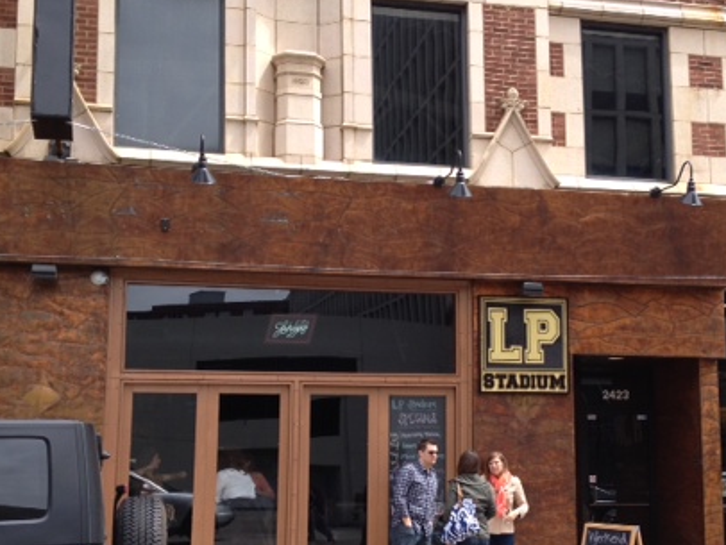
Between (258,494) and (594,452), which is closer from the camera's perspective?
(258,494)

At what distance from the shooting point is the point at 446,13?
1265 cm

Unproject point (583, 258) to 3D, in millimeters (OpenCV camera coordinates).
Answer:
(2403, -155, 11983)

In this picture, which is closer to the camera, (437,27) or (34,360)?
(34,360)

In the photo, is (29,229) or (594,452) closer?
(29,229)

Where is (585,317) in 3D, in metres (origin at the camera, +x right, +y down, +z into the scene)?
(2.44, 0.49, 12.01)

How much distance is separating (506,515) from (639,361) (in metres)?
3.38

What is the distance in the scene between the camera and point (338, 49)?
12.1 metres

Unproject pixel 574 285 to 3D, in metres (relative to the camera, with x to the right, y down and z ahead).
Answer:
(2.32, 0.14, 12.04)

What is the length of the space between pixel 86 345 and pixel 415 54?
194 inches

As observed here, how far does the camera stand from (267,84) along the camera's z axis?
12.0 meters

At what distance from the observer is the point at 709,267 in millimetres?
12199

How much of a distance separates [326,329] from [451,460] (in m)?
1.92

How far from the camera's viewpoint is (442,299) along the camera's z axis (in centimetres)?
1187

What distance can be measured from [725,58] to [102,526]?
9.81 metres

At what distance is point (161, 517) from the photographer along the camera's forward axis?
22.4 ft

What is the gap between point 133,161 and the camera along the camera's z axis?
11.4 metres

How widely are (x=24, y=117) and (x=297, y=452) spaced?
437 centimetres

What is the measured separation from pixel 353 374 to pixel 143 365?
2.14 meters

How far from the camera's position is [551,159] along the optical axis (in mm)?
12497

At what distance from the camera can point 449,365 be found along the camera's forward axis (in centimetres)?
1180
